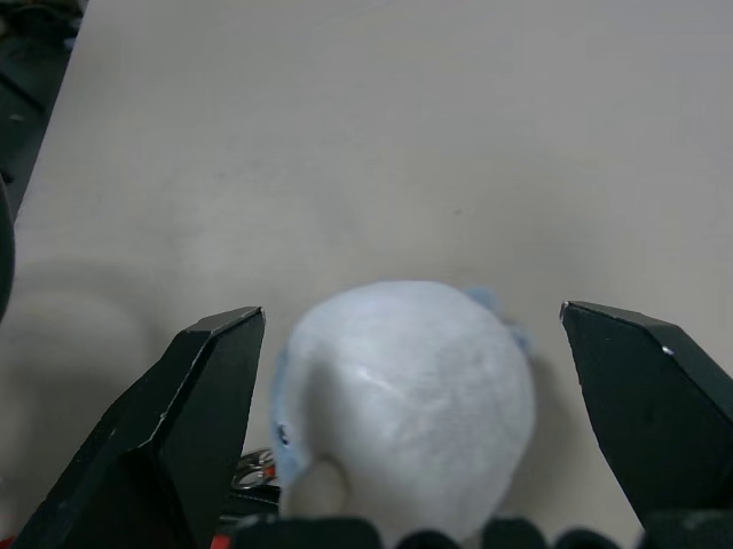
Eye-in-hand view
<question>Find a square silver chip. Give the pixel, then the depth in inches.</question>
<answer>Square silver chip not visible.</answer>
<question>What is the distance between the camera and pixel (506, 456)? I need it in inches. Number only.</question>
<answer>4.7</answer>
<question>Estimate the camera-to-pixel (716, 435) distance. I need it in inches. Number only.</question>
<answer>2.4</answer>
